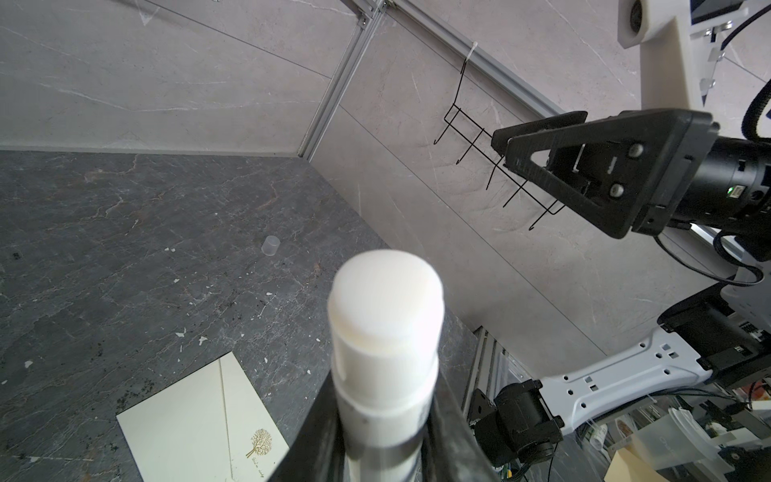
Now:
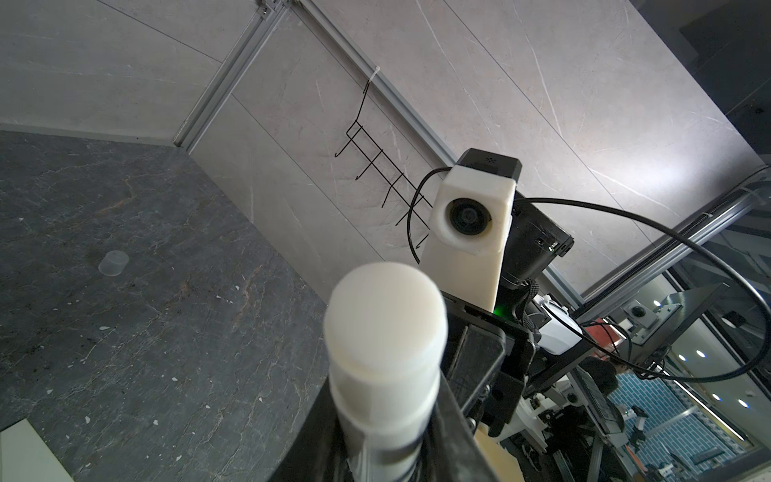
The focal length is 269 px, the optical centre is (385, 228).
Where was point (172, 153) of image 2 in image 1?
[298, 162]
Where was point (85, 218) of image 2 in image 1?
[250, 213]
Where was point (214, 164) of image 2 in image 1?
[327, 169]
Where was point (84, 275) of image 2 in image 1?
[254, 254]
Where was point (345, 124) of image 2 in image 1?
[443, 110]
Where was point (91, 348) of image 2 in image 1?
[263, 308]
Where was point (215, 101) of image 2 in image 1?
[327, 113]
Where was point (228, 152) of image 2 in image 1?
[338, 156]
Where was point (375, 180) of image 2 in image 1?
[476, 161]
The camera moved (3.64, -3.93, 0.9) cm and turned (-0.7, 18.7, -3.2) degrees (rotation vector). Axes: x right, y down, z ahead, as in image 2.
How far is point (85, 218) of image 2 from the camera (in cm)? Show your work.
Same point in image 1: (250, 213)
Lens distortion: small
Corrected for the turn = (250, 213) rotated by (0.7, -18.7, 3.2) degrees = (114, 193)
Disparity in x = 114 − 85 = 29 px
Pixels from centre = 114 − 385 = -271 px
Depth = (focal length × move right − pixels from centre × move ahead) / disparity = (269 × 3.64 − (-271) × 0.9) / 29 = (979.16 − (-243.9)) / 29 = 1223.06 / 29 = 42.2 cm
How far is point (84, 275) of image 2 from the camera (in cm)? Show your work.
Same point in image 1: (254, 254)
Lens distortion: small
Corrected for the turn = (254, 254) rotated by (0.7, -18.7, 3.2) degrees = (118, 245)
Disparity in x = 118 − 84 = 34 px
Pixels from centre = 118 − 385 = -267 px
Depth = (focal length × move right − pixels from centre × move ahead) / disparity = (269 × 3.64 − (-267) × 0.9) / 34 = (979.16 − (-240.3)) / 34 = 1219.46 / 34 = 35.9 cm
